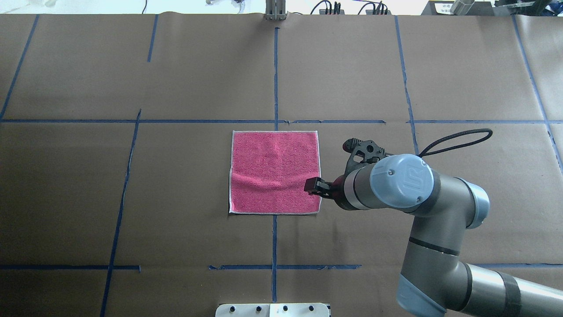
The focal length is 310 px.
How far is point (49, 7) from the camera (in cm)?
117.9
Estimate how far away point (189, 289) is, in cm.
73.5
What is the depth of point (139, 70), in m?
0.96
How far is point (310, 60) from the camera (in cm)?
97.6
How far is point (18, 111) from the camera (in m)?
0.90
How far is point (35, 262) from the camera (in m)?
0.75
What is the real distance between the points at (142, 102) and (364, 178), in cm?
72.2
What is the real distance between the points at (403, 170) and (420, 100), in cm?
59.1
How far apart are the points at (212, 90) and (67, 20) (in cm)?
57.4
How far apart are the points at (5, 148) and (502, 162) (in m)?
1.39
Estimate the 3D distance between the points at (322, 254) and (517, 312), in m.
0.40
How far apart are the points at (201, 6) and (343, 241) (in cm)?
101.5
